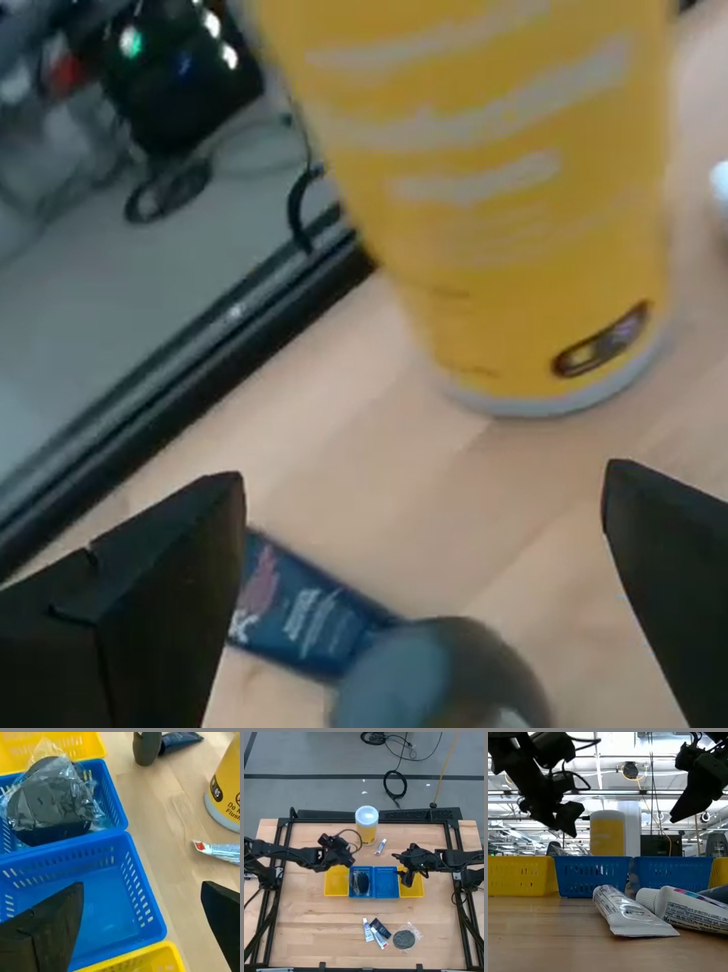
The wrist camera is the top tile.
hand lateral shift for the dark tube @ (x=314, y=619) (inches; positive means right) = -1
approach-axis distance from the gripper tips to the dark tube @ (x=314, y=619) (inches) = 3
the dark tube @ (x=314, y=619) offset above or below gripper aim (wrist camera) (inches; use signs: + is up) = -4
